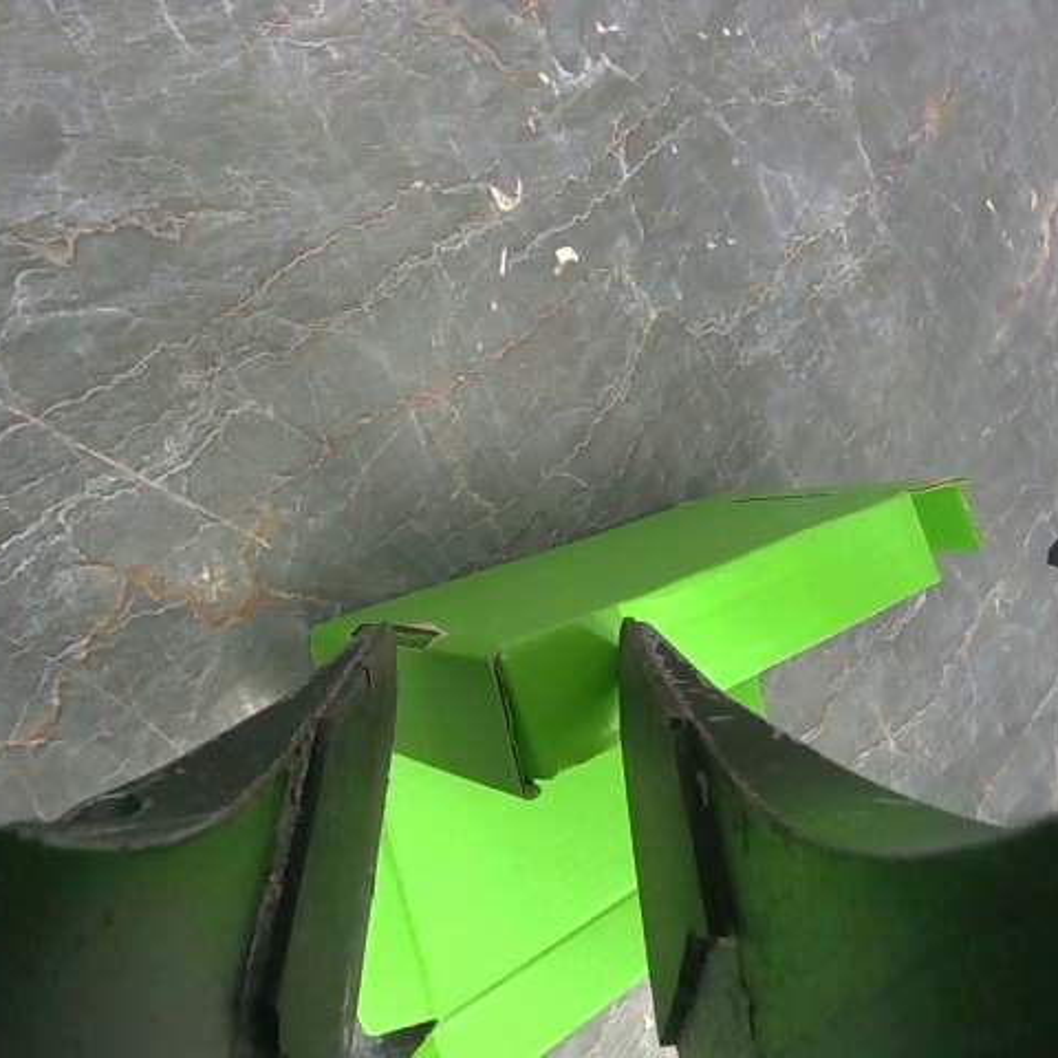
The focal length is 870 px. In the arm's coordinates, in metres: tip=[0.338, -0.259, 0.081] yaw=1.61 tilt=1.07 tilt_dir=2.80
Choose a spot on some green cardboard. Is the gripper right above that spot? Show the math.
Green cardboard: at (505, 915)
Going straight down, the gripper lands at: (502, 644)
Error right in the picture ≈ 0.041 m
Error up in the picture ≈ -0.071 m
Picture right, in the arm's axes = (cos(yaw), sin(yaw)) = (cos(1.61), sin(1.61)) = (-0.039, 0.999)
Picture up, in the arm's axes = (-sin(yaw), cos(yaw)) = (-0.999, -0.039)
Move = error right × picture right + error up × picture up = 0.041 × (-0.039, 0.999) + (-0.071) × (-0.999, -0.039) = (0.069, 0.044) m
Goal = tip + move = (0.338, -0.259) + (0.069, 0.044) = (0.407, -0.215) m
Distance to move = √(0.069² + 0.044²) = 0.082 m
Lined up (within 0.02 m)? 0.082 ≥ 0.02, so no
